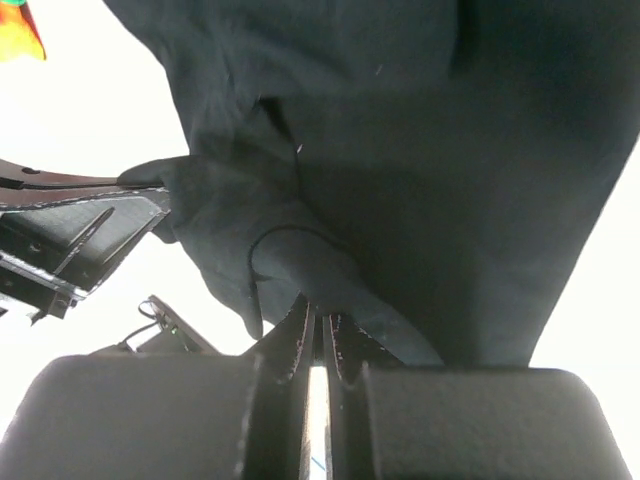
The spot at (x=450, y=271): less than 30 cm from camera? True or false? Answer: True
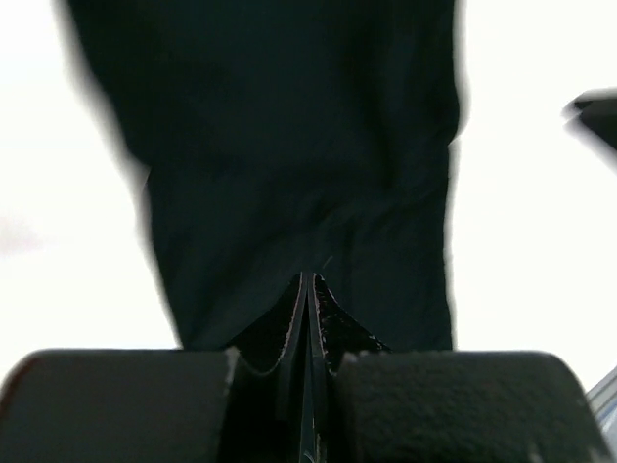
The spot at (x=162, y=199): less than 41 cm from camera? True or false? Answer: True
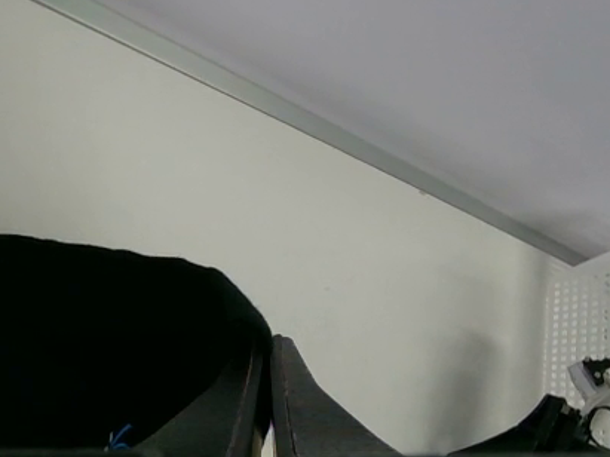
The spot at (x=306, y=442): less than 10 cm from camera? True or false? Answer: True
